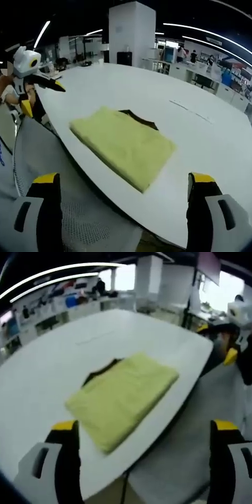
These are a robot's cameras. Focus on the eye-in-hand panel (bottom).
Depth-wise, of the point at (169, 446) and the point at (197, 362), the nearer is the point at (169, 446).
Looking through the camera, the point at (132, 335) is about 63.4 centimeters away.
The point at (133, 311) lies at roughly 235.0 centimeters from the camera.
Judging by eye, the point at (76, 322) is 91.1 centimeters from the camera.
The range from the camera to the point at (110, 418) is 28.5 centimeters.
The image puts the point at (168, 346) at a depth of 54.9 centimeters.
